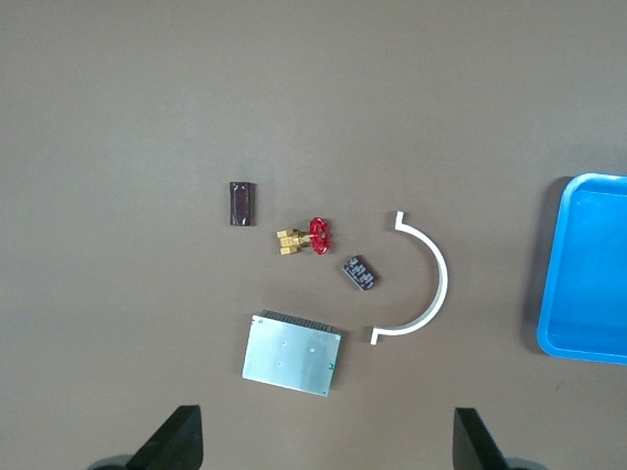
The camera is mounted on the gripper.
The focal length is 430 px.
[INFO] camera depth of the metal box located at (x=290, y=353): 62.2 centimetres
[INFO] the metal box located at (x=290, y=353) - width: 13.0 centimetres
